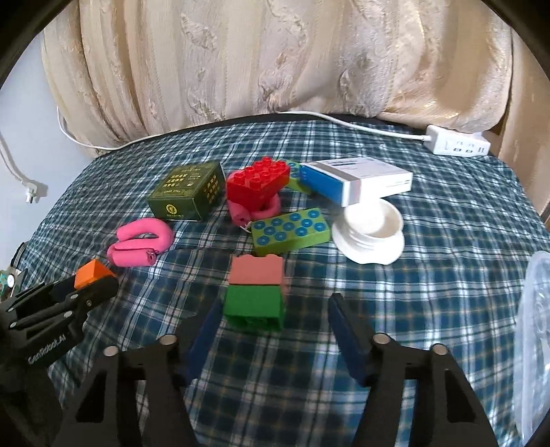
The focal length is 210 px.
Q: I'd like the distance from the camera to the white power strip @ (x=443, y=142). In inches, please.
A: 9.3 in.
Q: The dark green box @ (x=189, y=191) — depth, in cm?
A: The camera is 18.3 cm from the dark green box @ (x=189, y=191).
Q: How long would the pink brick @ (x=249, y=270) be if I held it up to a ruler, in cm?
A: 3.3 cm.
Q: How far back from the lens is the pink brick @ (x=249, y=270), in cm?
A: That's 12.5 cm.
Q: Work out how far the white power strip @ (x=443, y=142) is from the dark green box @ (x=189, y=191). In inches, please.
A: Just about 14.8 in.
